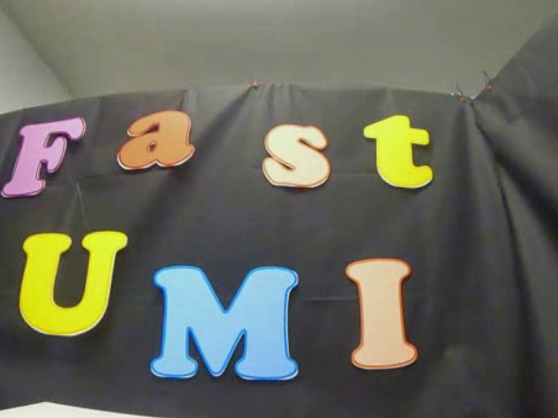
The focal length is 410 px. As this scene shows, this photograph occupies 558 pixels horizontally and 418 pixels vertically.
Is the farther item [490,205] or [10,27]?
[10,27]

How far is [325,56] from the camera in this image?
98.00 inches

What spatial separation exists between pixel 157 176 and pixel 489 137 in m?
0.994

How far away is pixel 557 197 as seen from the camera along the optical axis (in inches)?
29.64

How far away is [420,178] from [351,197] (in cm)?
22.0

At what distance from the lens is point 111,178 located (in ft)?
3.545

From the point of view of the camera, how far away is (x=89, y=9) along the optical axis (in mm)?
2021

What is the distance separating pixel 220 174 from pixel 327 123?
14.88 inches

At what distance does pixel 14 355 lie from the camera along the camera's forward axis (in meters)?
0.798

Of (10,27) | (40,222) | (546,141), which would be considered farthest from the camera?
(10,27)

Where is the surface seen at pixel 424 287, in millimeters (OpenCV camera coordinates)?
(363, 210, 917)

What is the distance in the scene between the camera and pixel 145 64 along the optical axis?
2.563 m

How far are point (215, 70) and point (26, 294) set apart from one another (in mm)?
2253

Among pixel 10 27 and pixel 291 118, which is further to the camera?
pixel 10 27

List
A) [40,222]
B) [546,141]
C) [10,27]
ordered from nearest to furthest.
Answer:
1. [546,141]
2. [40,222]
3. [10,27]

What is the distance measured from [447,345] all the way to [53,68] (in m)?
3.125

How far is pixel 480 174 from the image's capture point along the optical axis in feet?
3.399

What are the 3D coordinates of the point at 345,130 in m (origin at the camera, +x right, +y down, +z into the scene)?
(0.199, -0.279, 1.181)

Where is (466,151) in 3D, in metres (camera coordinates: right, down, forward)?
(0.565, -0.224, 1.110)

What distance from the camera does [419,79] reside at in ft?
8.505

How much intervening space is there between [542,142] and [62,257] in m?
1.292

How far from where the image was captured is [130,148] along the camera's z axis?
3.727 ft
